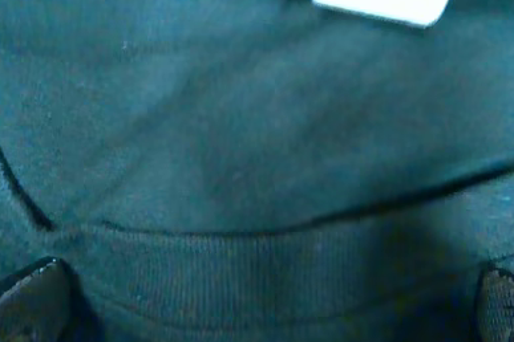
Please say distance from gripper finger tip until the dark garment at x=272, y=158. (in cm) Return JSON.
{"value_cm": 3.4}
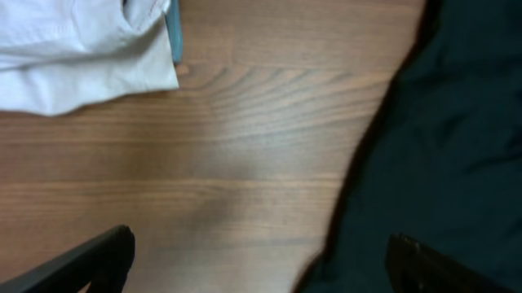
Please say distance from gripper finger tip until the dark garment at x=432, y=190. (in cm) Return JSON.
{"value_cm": 31.2}
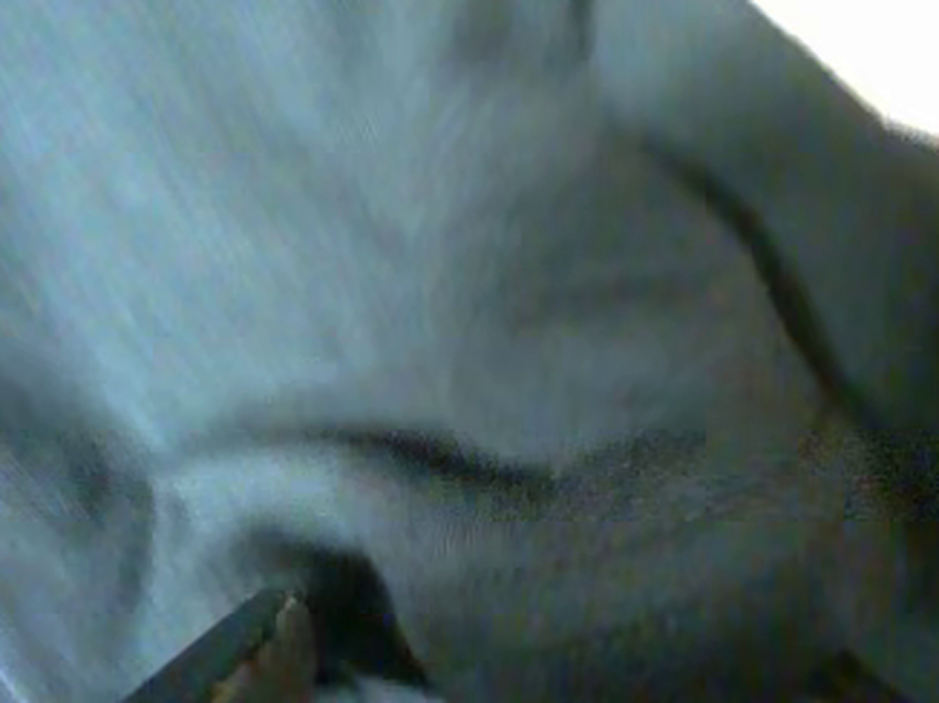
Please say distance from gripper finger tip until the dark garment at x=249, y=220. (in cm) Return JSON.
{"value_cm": 5.9}
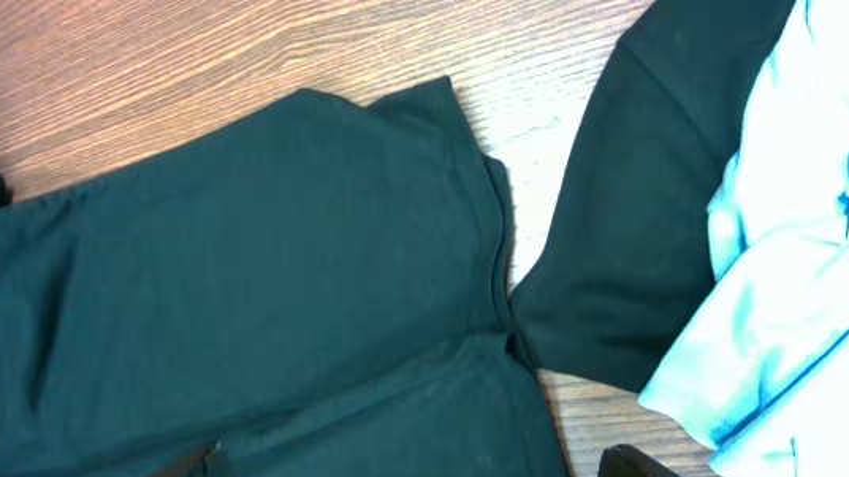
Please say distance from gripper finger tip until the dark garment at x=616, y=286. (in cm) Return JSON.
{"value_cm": 19.9}
